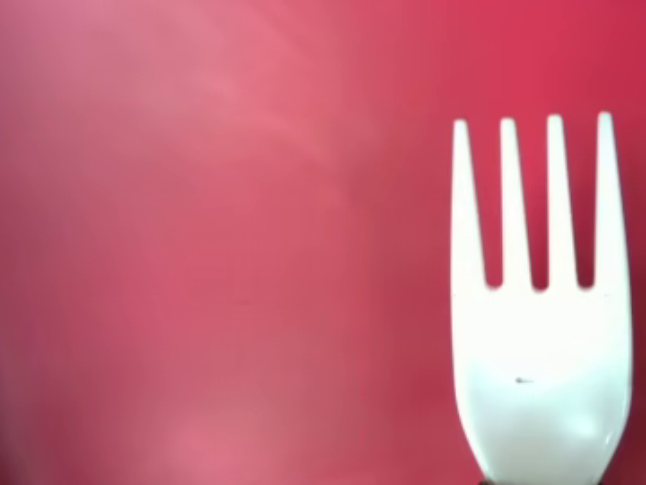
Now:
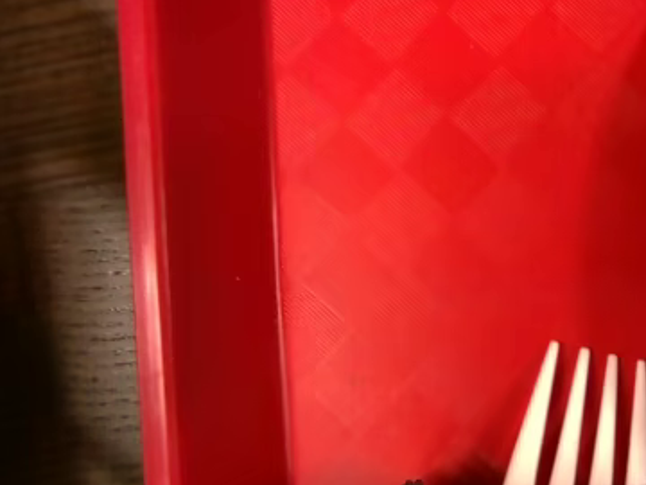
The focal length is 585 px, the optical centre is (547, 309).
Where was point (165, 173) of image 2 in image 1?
out of view
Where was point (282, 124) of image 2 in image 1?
out of view
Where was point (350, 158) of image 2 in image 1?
out of view
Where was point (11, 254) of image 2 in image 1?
out of view
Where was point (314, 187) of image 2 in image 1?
out of view
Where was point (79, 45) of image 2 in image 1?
out of view
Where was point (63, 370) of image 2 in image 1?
out of view
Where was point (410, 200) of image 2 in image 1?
out of view
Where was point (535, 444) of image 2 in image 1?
moved
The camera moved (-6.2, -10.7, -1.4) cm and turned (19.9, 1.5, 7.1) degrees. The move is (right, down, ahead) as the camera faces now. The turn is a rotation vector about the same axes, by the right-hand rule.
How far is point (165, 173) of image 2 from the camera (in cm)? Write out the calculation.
Match in image 1: out of view, so can't triangulate
Depth ≈ 8.3 cm
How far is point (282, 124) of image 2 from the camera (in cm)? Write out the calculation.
Match in image 1: out of view, so can't triangulate
Depth ≈ 9.9 cm
